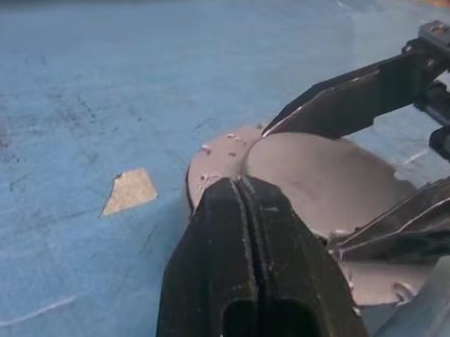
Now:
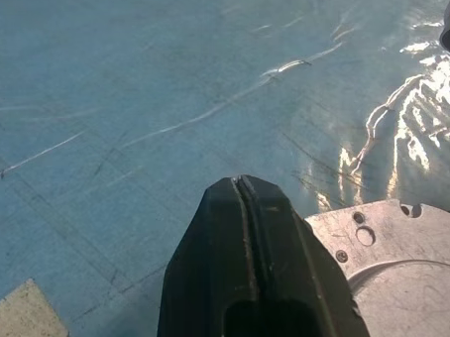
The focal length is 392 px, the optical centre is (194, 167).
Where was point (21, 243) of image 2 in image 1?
[142, 150]
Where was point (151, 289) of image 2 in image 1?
hidden
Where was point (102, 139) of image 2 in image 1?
[205, 112]
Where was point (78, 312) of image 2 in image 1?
[167, 188]
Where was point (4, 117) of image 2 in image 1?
[146, 92]
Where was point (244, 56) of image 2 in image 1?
hidden
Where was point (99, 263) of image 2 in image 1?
[186, 170]
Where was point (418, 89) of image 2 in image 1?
out of view
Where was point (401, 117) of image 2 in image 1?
out of view
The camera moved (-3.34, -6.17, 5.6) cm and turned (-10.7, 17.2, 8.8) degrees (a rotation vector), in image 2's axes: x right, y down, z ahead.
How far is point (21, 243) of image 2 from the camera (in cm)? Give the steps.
Same point in image 1: (142, 150)
Lens distortion: small
Corrected for the turn = (142, 150) rotated by (10.7, -17.2, -8.8) degrees = (2, 89)
Parallax in y = 89 - 243 = -154 px
Pixels from centre = 89 - 167 = -78 px
Depth = (focal length · move down - pixels from centre · move ahead) / parallax = (392 · (-6.17) - (-78) · 5.6) / (-154) = (-2418.64 - (-436.8)) / (-154) = -1981.84 / (-154) = 12.9 cm
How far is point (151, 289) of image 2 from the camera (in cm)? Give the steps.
Same point in image 1: hidden, so can't triangulate
Depth by eye ≈ 12.7 cm
